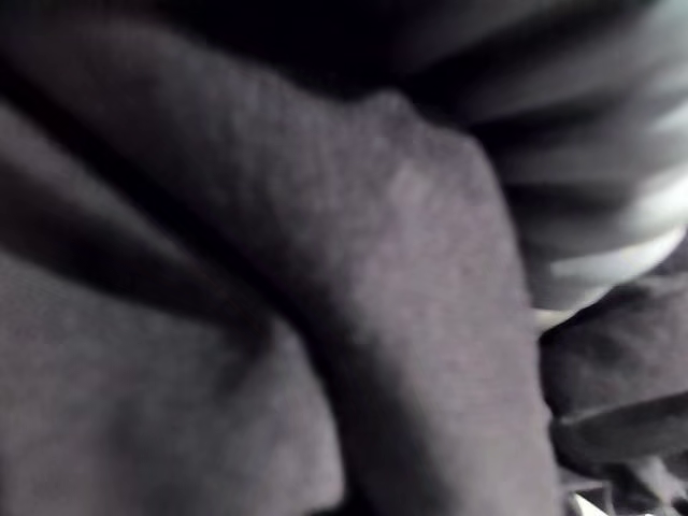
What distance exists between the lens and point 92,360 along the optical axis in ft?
0.213

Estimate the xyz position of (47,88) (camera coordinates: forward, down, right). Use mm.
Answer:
(58, -33, -54)

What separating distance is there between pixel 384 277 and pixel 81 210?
0.200ft

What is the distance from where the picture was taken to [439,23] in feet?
0.196

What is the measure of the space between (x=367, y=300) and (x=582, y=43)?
0.202 ft

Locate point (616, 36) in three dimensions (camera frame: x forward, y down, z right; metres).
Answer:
(0.059, -0.043, 0.047)

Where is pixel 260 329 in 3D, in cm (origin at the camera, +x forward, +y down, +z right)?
(6.6, 1.0, -1.8)

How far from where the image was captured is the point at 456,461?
54 millimetres

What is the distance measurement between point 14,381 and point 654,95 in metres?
0.148

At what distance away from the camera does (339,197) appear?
0.197ft

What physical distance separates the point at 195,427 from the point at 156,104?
0.058 metres

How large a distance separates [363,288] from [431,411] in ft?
0.093

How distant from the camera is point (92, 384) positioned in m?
0.066

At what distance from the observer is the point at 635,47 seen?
0.197 ft

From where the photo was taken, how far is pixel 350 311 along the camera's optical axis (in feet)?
0.199

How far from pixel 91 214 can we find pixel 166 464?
0.050 meters

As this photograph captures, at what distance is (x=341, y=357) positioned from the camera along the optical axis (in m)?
0.067

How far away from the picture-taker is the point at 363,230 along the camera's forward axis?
0.061 m
